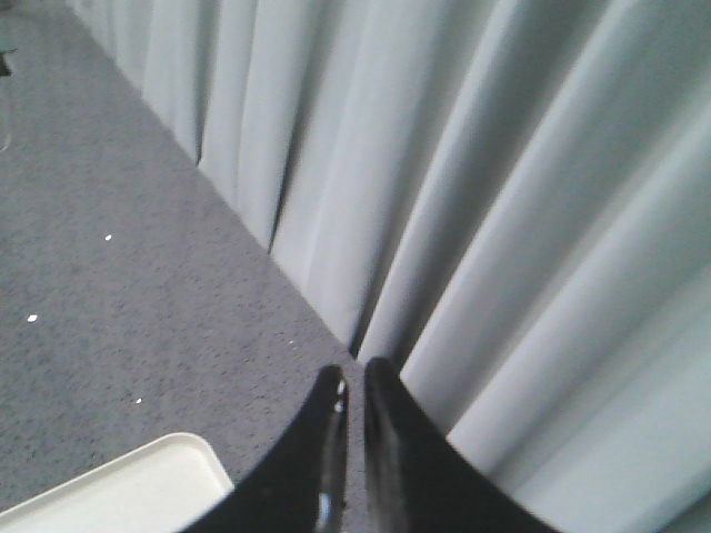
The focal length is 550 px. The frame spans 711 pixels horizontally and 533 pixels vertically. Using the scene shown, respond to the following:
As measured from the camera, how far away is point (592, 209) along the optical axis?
1.427 feet

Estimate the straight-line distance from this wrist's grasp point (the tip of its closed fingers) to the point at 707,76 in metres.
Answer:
0.35

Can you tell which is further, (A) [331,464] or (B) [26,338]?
(B) [26,338]

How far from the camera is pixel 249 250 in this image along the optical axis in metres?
0.78

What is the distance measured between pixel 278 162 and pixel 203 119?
23.9 cm

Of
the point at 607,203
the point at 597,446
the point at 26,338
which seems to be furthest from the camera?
the point at 26,338

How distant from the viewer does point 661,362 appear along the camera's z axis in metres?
0.42

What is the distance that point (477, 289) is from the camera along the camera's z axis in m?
0.53

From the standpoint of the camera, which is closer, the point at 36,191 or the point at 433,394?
the point at 433,394

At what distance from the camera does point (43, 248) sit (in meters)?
0.68

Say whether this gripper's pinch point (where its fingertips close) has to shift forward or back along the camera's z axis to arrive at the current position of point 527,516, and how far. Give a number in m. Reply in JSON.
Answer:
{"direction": "back", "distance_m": 0.055}

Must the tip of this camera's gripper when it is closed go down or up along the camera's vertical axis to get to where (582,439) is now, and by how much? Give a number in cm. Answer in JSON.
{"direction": "down", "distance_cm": 13.3}

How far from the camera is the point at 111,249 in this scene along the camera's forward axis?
0.71m

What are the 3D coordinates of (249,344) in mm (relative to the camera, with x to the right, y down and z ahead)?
(-122, 108, 652)

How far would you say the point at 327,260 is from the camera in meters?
0.68

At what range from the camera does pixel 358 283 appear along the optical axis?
0.65m

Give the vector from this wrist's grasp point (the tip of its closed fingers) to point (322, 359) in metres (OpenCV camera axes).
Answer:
(-0.039, 0.096, 0.549)

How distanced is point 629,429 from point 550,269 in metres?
0.14

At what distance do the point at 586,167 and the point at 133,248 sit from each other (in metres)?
0.56

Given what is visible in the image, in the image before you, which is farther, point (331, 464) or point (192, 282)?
point (192, 282)

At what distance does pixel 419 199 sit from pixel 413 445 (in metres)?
0.46

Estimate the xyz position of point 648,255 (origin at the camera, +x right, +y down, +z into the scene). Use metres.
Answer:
(0.209, 0.002, 0.389)

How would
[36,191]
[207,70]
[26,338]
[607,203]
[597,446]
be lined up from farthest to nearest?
[207,70]
[36,191]
[26,338]
[597,446]
[607,203]

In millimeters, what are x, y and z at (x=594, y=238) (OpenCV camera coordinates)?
(190, -12, 430)

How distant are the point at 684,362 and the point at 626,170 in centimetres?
14.7

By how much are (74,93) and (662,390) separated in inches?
37.81

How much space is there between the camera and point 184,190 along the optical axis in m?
0.83
